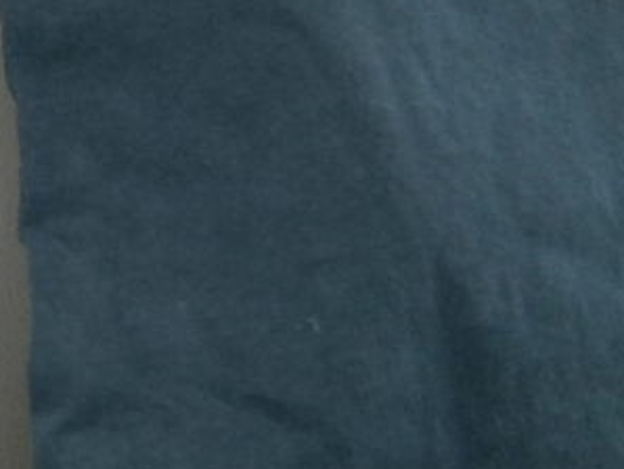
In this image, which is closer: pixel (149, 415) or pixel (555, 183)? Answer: pixel (149, 415)
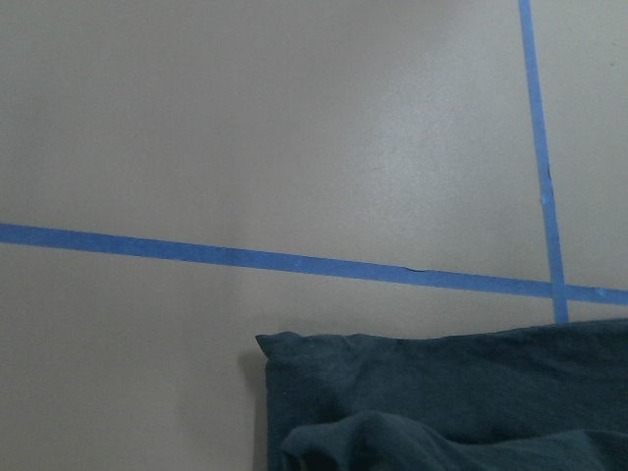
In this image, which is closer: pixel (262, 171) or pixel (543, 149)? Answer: pixel (262, 171)
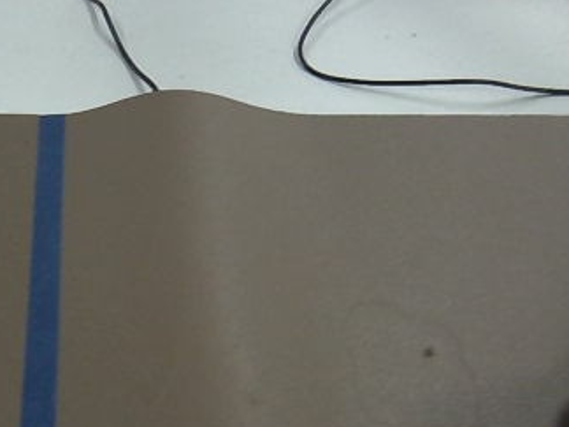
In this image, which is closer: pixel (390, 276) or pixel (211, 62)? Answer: pixel (390, 276)
